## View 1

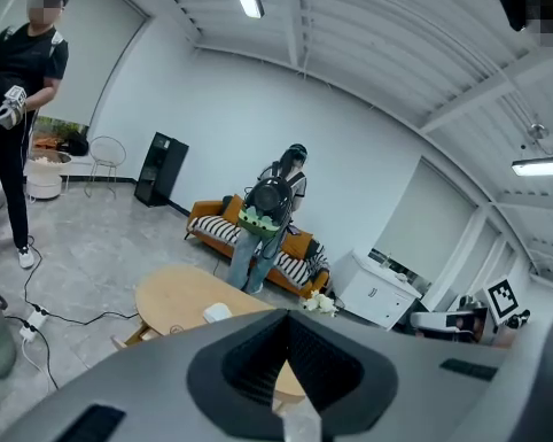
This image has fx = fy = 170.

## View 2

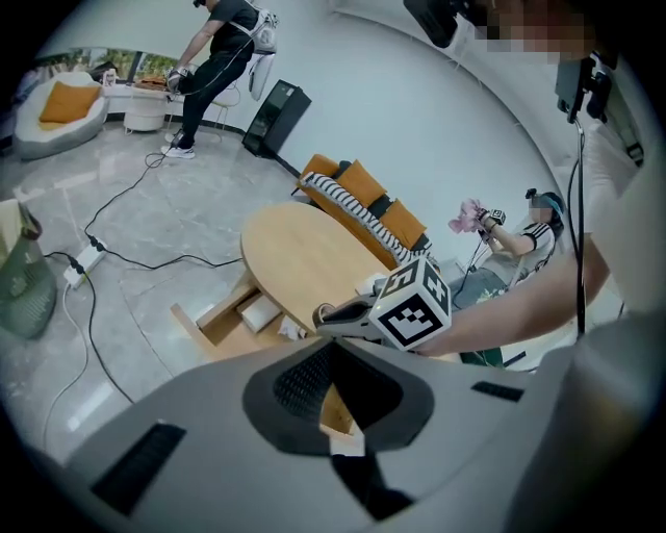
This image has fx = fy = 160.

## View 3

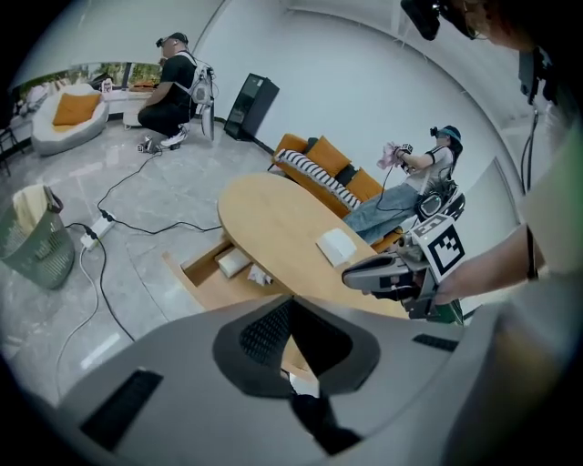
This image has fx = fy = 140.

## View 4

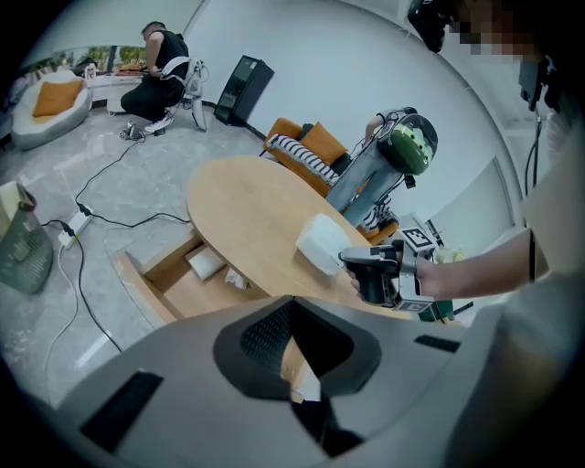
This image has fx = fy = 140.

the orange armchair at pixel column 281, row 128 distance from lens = 127 cm
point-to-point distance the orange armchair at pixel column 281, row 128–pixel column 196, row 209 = 148 cm
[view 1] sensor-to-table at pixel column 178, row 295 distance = 74 cm
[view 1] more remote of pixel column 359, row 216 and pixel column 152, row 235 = pixel column 359, row 216
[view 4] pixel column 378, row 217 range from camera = 143 cm
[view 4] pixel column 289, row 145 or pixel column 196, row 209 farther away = pixel column 289, row 145
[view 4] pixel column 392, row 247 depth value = 23 cm
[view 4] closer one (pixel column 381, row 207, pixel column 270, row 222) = pixel column 270, row 222
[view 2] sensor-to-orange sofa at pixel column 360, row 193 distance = 169 cm
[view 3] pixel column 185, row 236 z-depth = 63 cm
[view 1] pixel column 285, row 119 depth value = 219 cm
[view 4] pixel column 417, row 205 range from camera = 152 cm
